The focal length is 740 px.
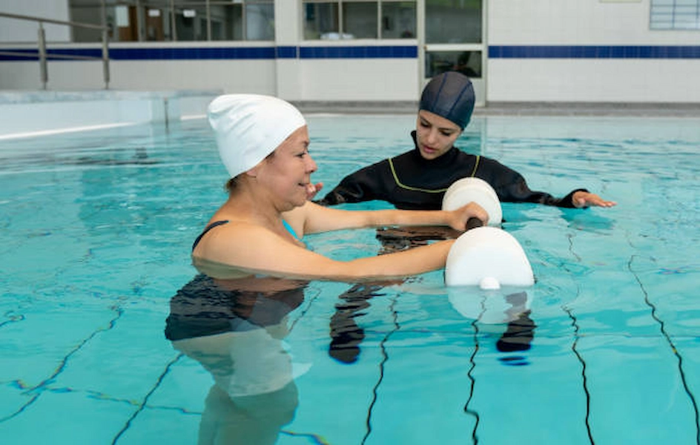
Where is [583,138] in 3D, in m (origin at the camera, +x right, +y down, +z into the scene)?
(3.38, -1.22, 10.69)

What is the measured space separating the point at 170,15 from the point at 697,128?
526 inches

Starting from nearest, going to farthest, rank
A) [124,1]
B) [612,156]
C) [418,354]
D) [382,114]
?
[418,354], [612,156], [382,114], [124,1]

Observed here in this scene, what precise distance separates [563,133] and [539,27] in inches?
276

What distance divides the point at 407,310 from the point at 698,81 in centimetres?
1700

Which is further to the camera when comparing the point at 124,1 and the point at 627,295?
the point at 124,1

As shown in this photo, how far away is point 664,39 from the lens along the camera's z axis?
17.2 meters

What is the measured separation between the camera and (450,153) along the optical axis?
4.70 m

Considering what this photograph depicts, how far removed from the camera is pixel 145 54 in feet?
64.7

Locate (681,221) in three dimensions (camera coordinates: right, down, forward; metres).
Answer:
(2.07, -0.01, 4.61)

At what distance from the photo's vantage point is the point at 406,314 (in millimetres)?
2713

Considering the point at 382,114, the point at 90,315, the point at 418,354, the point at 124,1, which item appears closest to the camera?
the point at 418,354

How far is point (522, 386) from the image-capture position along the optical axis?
2.11 metres

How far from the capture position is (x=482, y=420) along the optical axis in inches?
76.0

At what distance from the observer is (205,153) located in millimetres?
9078

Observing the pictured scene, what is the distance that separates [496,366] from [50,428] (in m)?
1.27

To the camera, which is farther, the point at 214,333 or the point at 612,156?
the point at 612,156

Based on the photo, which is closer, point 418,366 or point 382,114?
point 418,366

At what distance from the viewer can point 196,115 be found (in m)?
16.5

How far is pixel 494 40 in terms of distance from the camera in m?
17.8

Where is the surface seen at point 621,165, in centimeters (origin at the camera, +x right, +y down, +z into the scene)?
(282, -59, 768)

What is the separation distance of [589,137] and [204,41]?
1192 centimetres

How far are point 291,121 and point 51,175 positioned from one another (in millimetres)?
5084
